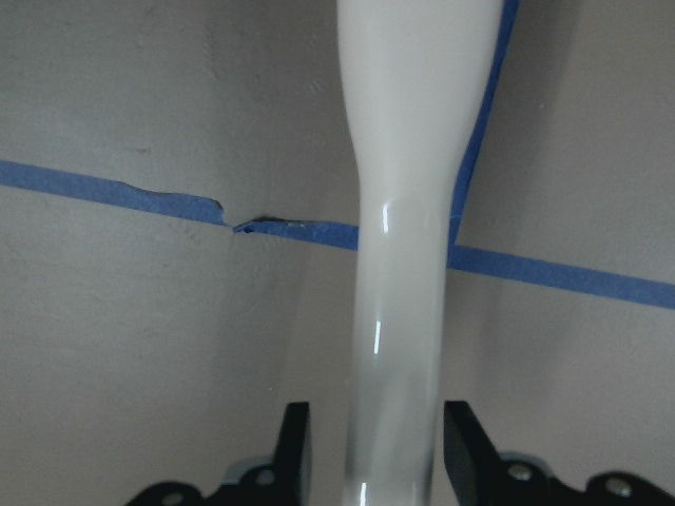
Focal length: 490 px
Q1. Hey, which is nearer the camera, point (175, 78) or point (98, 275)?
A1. point (175, 78)

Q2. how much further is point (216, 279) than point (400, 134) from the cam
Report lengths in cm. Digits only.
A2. 8.2

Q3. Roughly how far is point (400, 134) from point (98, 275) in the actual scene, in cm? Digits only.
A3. 14.7

